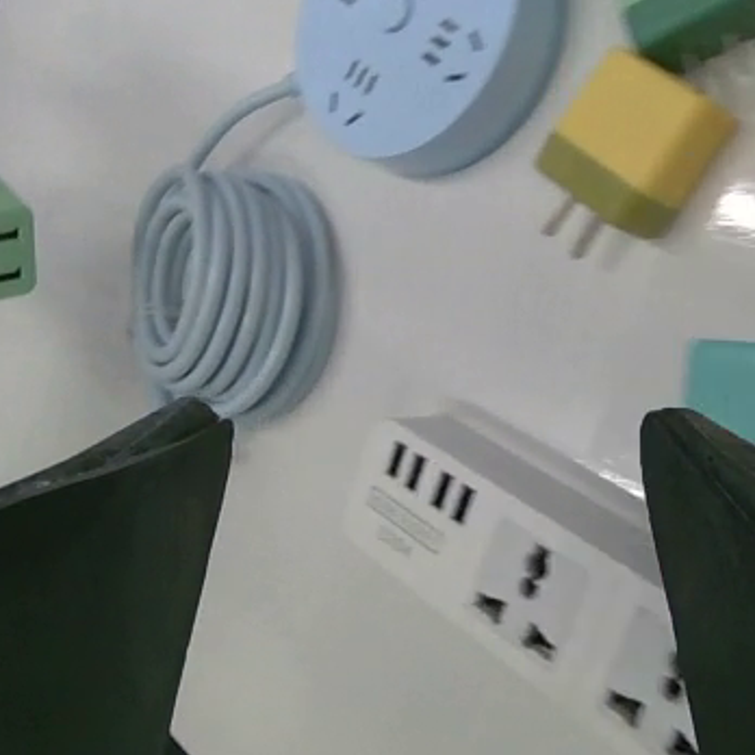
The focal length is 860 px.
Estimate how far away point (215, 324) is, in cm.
32.8
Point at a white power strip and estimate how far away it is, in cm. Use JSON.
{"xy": [526, 547], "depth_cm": 25.4}
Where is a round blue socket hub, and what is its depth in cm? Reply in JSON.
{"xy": [434, 1], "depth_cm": 29.6}
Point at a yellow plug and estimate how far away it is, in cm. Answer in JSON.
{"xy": [632, 150], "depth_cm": 24.6}
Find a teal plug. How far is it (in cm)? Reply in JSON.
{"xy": [751, 389], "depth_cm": 20.7}
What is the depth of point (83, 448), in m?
0.47
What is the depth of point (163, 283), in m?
0.38
